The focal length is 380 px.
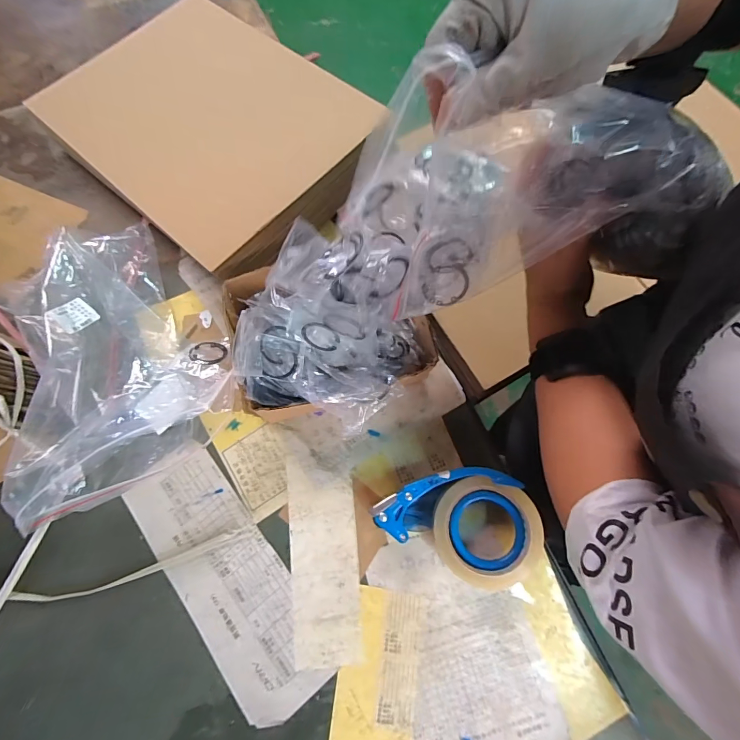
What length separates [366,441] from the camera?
18.04 inches

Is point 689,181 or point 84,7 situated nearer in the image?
point 689,181

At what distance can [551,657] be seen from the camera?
39.7 cm

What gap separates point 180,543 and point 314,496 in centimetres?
15.5

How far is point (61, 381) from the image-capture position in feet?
1.286

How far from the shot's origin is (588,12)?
7.27 inches

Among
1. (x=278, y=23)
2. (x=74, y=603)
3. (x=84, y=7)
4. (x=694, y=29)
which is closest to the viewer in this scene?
(x=694, y=29)

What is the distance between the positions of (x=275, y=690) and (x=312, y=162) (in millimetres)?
695

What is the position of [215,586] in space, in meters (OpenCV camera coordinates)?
(-0.168, 0.234, 0.424)

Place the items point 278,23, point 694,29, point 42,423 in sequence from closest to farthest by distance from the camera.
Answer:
point 694,29 → point 42,423 → point 278,23

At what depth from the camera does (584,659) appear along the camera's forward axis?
39.5 centimetres

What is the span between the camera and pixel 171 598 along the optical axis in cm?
42.2

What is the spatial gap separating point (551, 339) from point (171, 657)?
0.488 meters

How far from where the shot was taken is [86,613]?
0.415m

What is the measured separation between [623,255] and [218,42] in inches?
25.43

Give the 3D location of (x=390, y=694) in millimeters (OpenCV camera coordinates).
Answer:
(21, 323, 393)

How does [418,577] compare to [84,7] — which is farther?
[84,7]

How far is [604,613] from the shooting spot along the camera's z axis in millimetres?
234

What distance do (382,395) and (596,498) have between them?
186 mm

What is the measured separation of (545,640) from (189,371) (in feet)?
1.554

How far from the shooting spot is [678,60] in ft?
0.808

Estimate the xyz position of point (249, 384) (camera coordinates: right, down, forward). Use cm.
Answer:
(-11.7, 1.3, 37.1)
